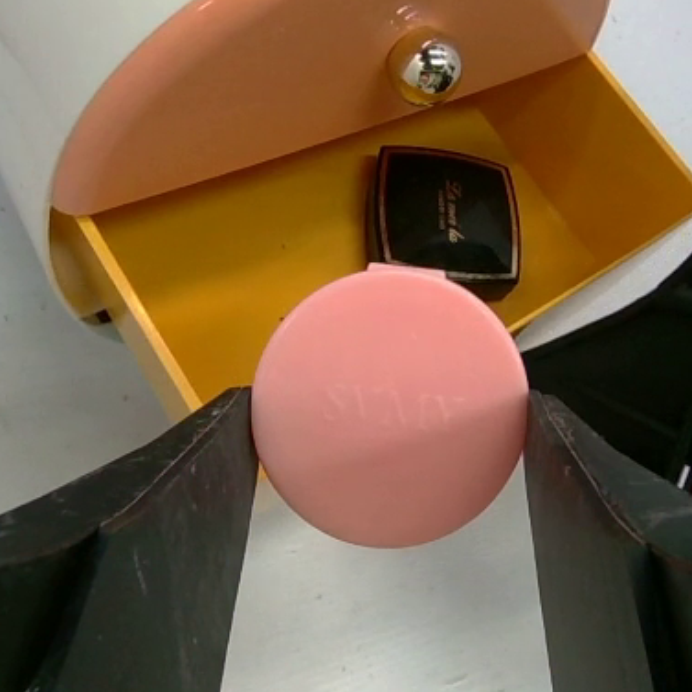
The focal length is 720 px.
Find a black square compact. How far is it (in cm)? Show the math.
Position in the image: (441, 210)
Endpoints: (369, 202), (519, 237)
Apparent span = √((519 - 369)² + (237 - 202)²) = 154 px
Actual span ≈ 6.7 cm
Distance from the camera = focal length × actual span / apparent span = 720 × 6.7 / 154 = 31.3 cm
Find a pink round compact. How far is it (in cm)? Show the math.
Position in the image: (388, 390)
Endpoints: (292, 507), (489, 309)
Apparent span = √((489 - 292)² + (507 - 309)²) = 279 px
Actual span ≈ 5.5 cm
Distance from the camera = focal length × actual span / apparent span = 720 × 5.5 / 279 = 14.2 cm
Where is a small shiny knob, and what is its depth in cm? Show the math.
Position in the image: (424, 65)
Endpoints: (405, 38), (446, 99)
Apparent span = √((446 - 405)² + (99 - 38)²) = 73 px
Actual span ≈ 2.1 cm
Distance from the camera = focal length × actual span / apparent span = 720 × 2.1 / 73 = 20.7 cm
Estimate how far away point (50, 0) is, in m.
0.177
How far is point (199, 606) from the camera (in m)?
0.107
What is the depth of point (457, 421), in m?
0.142
